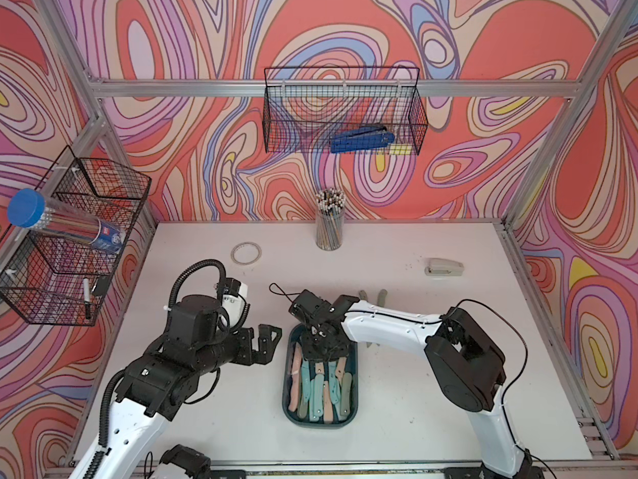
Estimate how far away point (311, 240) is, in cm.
117.1
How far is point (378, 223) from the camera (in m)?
1.25
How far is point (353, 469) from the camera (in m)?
0.79
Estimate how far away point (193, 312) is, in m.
0.52
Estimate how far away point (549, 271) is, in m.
1.07
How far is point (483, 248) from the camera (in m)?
1.17
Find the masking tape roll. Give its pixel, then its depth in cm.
(260, 253), 114.7 cm
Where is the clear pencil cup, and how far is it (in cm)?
(330, 204), 102.3 cm
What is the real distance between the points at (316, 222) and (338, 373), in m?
0.44
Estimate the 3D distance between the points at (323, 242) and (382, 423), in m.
0.53
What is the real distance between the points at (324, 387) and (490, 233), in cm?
75.6
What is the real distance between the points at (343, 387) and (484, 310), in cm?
42.7
